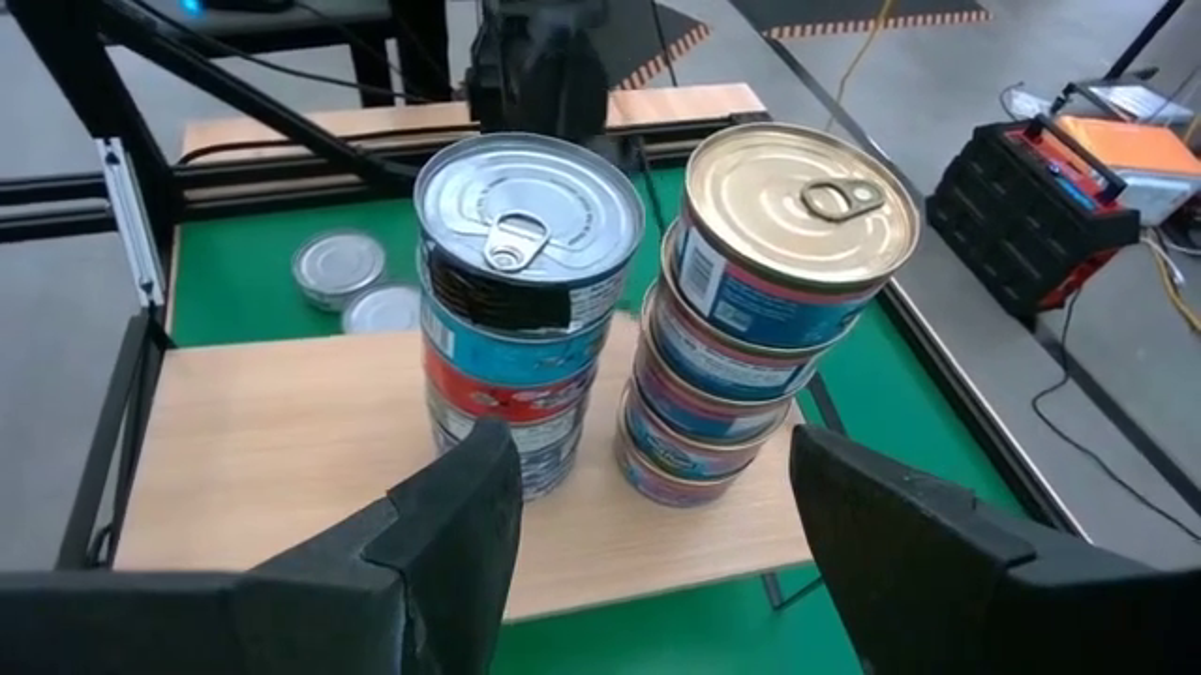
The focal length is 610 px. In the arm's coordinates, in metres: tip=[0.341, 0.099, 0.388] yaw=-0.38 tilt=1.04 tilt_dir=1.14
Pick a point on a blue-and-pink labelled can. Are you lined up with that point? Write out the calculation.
Blue-and-pink labelled can: pixel (695, 460)
Spot straight below the gripper: below the picture
Offset right in the picture ≈ 0.050 m
Offset up in the picture ≈ 0.094 m
Picture right, in the arm's axes = (cos(yaw), sin(yaw)) = (cos(-0.38), sin(-0.38)) = (0.929, -0.371)
Picture up, in the arm's axes = (-sin(yaw), cos(yaw)) = (0.371, 0.929)
Move = offset right * picture right + offset up * picture up = 0.050 * (0.929, -0.371) + 0.094 * (0.371, 0.929) = (0.081, 0.069) m
Target = tip + move = (0.341, 0.099) + (0.081, 0.069) = (0.422, 0.168) m
Length of the move = sqrt(0.081^2 + 0.069^2) = 0.106 m
Lined up (within 0.02 m)? 0.106 >= 0.02, so no
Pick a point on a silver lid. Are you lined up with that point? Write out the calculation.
Silver lid: pixel (528, 205)
Spot straight below the gripper: below the picture
Offset right in the picture ≈ -0.036 m
Offset up in the picture ≈ 0.129 m
Picture right, in the arm's axes = (cos(yaw), sin(yaw)) = (cos(-0.38), sin(-0.38)) = (0.929, -0.371)
Picture up, in the arm's axes = (-sin(yaw), cos(yaw)) = (0.371, 0.929)
Move = offset right * picture right + offset up * picture up = -0.036 * (0.929, -0.371) + 0.129 * (0.371, 0.929) = (0.014, 0.133) m
Target = tip + move = (0.341, 0.099) + (0.014, 0.133) = (0.355, 0.232) m
Length of the move = sqrt(0.014^2 + 0.133^2) = 0.134 m
Lined up (within 0.02 m)? 0.134 >= 0.02, so no
